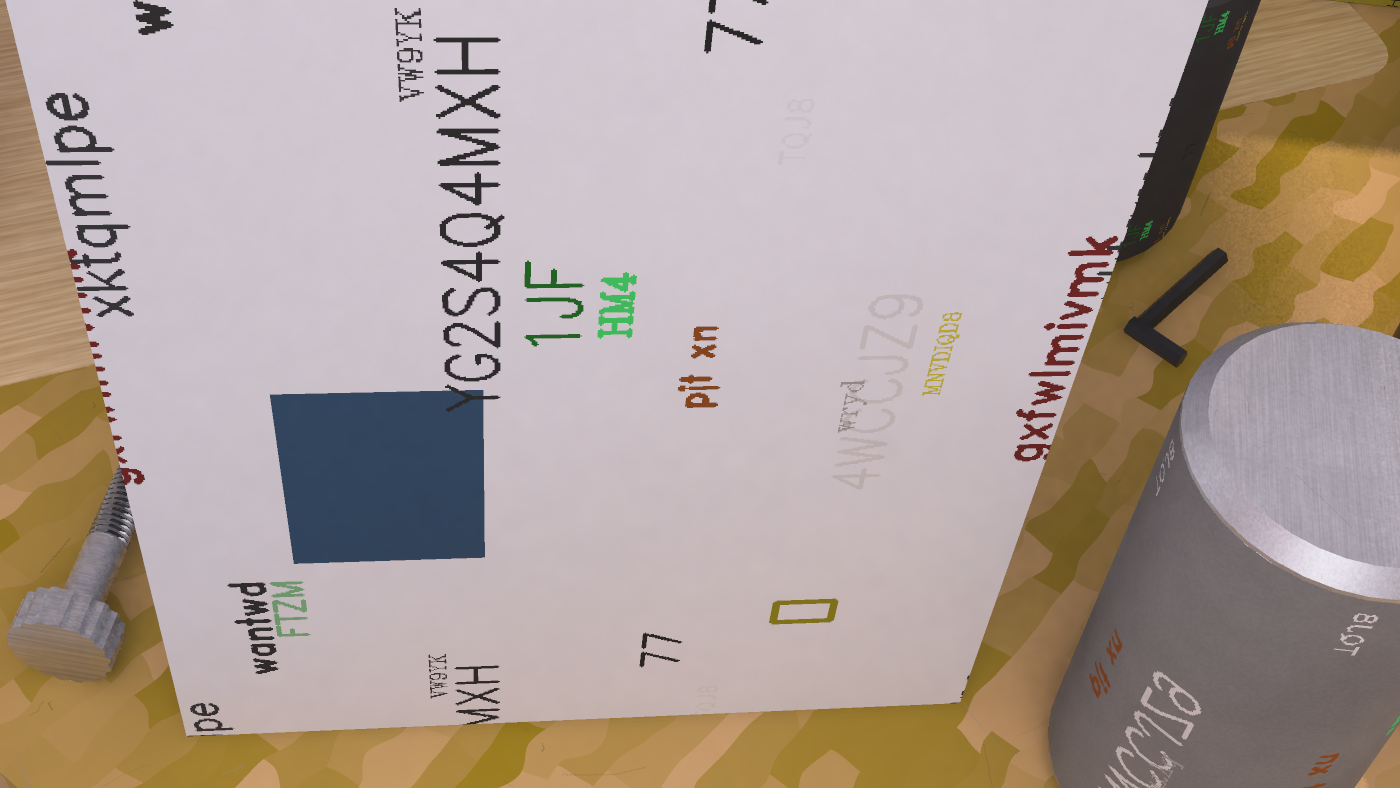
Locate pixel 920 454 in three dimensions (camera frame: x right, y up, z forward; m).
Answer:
(0.043, -0.012, 0.375)

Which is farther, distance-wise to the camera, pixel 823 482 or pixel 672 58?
pixel 823 482

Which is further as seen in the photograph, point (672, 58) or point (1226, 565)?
point (1226, 565)

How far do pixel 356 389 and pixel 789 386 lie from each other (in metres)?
0.079

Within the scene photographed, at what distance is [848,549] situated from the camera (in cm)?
39.8

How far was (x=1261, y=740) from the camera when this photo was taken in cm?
37.5

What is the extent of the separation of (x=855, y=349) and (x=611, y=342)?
45 millimetres

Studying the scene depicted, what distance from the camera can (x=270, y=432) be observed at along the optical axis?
0.351 m

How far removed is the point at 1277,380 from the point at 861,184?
3.91 inches

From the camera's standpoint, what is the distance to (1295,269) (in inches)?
21.92

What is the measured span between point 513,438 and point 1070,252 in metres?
0.108

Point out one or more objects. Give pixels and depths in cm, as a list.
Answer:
- bolt (79, 611): 42.3 cm

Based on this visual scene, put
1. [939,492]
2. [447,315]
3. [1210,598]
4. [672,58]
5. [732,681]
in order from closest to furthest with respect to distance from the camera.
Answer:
[672,58], [447,315], [1210,598], [939,492], [732,681]

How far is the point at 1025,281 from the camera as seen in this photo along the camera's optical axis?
339 mm

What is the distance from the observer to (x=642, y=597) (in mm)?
404

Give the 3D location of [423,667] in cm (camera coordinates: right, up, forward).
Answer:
(-6.0, -6.0, 41.7)

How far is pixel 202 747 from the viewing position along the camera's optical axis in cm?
42.9

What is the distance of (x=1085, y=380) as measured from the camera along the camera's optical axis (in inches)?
20.56
